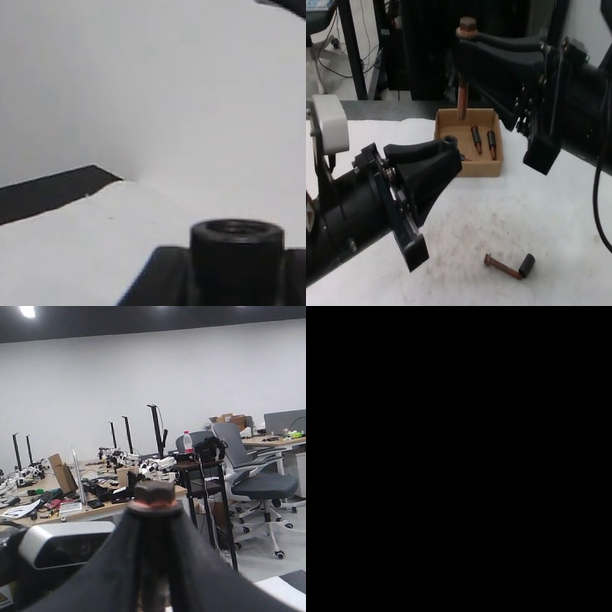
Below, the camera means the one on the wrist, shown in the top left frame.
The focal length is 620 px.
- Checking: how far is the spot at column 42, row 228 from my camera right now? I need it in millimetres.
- 721 millimetres
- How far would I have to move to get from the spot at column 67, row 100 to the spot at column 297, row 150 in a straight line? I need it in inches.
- 14.1 inches
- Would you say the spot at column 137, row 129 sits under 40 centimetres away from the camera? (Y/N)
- N
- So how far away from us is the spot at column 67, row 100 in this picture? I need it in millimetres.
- 916 millimetres
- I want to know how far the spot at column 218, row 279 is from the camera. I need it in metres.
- 0.104 metres
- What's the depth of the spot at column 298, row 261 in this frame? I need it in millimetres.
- 108 millimetres
